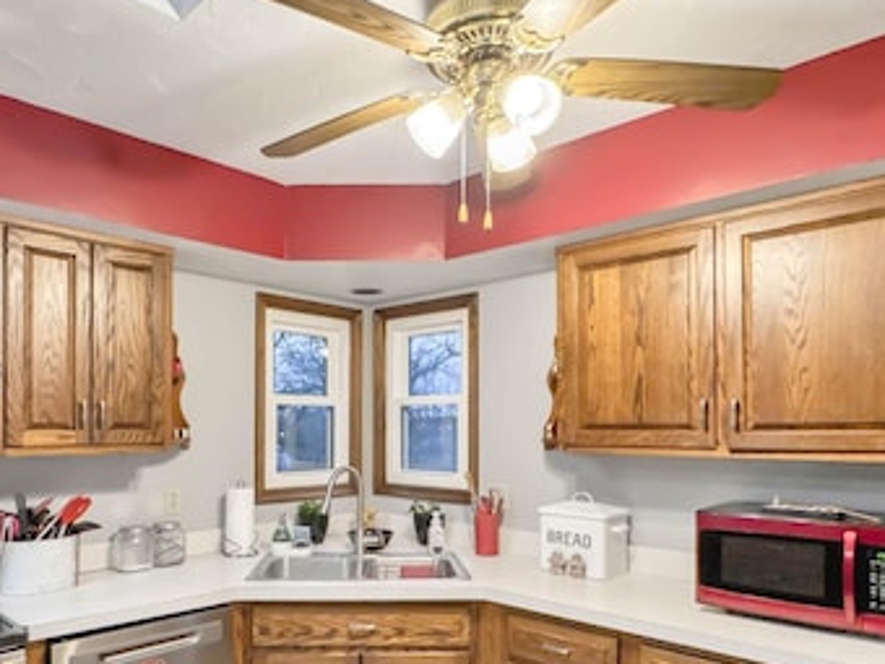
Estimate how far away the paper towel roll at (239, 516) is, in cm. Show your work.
Edges: (239, 485), (239, 556)
True size ≈ 30.8 cm
Apparent size = 556 − 485 = 71 px
Focal length ≈ 690 px
Distance from the camera = focal length × true size ÷ apparent size = 690 × 30.8 ÷ 71 = 299.3 cm
